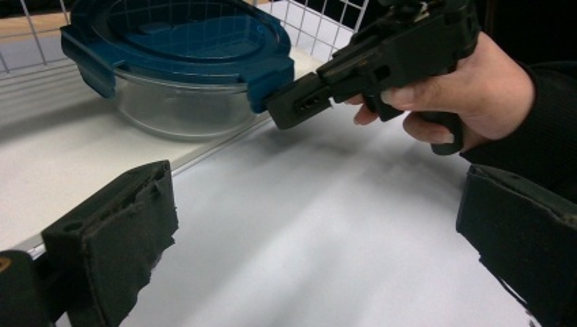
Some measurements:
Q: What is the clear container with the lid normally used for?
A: Storing food
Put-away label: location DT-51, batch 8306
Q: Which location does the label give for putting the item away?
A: DT-51
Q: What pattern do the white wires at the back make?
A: A grid
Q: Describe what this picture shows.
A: A hand holds a black gripper-like device next to a clear container with a dark blue lid, with a white wire rack behind and black gripper jaws at the left and right edges.
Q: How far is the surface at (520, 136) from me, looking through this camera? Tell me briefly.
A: The depth at the surface at (520, 136) is 20.2 centimetres.
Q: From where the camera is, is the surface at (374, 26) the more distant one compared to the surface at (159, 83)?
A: Yes
